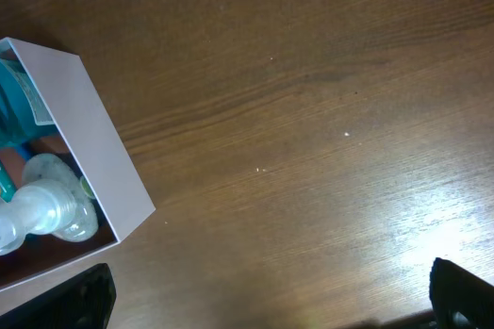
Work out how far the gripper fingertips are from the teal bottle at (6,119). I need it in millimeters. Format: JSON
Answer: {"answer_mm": 243}
